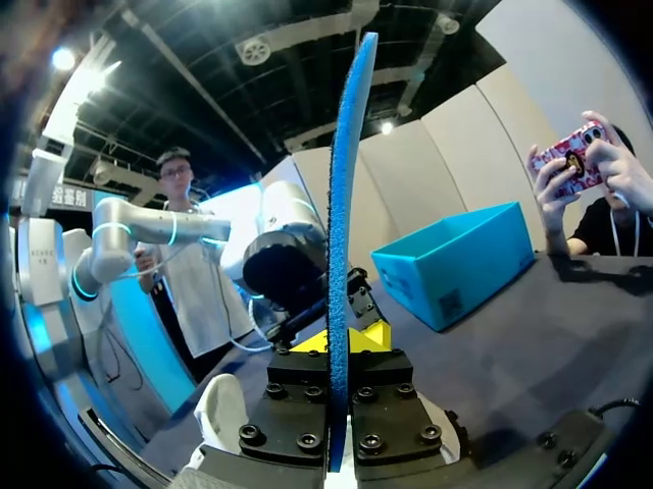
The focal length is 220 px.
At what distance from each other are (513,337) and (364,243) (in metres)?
1.742

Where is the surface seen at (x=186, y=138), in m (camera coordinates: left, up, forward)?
(3.398, 2.477, 3.317)

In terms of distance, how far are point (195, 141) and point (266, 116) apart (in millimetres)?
1755

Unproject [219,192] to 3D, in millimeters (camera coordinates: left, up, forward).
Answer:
(3404, 1651, 5200)

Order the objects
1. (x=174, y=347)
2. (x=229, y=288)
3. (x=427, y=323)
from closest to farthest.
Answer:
(x=427, y=323)
(x=229, y=288)
(x=174, y=347)

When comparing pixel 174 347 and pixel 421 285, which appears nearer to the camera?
pixel 421 285

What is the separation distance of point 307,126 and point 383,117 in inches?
77.01

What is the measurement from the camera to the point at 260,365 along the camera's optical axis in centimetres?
49.2

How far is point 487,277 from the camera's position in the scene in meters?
0.330

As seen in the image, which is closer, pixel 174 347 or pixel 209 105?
pixel 174 347

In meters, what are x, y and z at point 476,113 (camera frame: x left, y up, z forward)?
(-1.307, 1.319, 1.439)

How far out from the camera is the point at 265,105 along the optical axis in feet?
12.054

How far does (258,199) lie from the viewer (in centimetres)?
187.5

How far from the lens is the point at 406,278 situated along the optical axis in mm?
395

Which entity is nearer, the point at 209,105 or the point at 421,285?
the point at 421,285

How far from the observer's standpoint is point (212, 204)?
5.447 feet

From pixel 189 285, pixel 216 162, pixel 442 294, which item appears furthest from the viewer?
pixel 216 162

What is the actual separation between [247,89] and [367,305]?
4.666 meters

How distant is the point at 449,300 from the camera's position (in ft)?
1.069

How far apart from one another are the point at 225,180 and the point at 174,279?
5416mm

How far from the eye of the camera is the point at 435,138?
1.930 m

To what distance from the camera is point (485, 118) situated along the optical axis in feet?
4.600

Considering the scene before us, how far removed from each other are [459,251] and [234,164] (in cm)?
598.5
